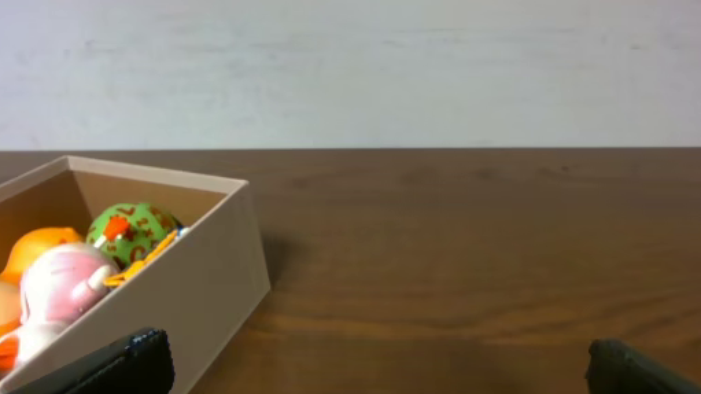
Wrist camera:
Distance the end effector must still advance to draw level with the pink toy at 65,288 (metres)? around 0.149 m
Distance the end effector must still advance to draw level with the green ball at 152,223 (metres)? around 0.226 m
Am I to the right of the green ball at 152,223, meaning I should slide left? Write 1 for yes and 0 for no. 1
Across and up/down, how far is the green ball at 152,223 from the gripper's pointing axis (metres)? 0.169 m left, 0.078 m down
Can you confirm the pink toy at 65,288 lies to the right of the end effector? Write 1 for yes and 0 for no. 0
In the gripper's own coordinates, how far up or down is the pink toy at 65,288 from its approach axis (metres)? 0.085 m down
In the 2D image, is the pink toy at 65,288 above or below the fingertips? above
